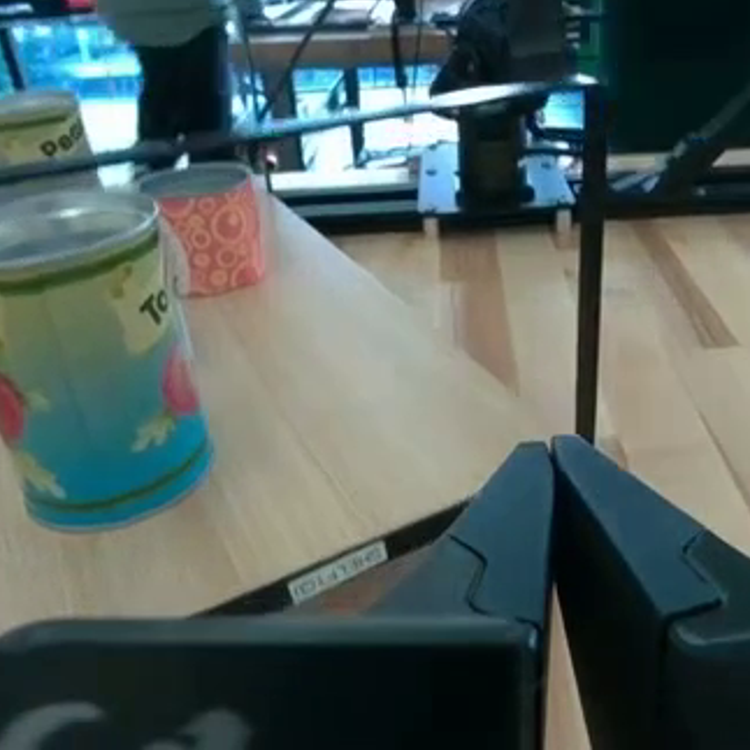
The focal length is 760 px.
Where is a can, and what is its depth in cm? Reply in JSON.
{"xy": [47, 270], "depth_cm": 21.2}
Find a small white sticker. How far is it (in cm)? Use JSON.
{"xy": [333, 574], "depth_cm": 24.3}
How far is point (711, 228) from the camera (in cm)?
59.4
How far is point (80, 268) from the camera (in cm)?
21.8
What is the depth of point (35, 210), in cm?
25.7
